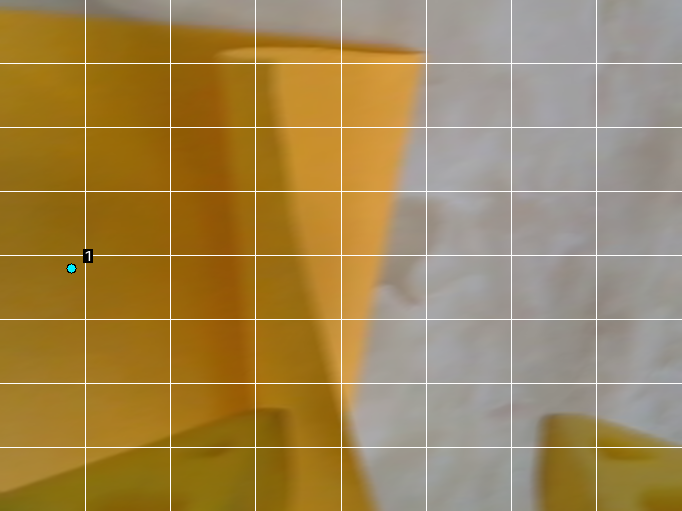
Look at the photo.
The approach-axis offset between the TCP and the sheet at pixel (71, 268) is 0.027 metres.
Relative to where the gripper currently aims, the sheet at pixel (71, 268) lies 0.054 metres left and 0.009 metres up.
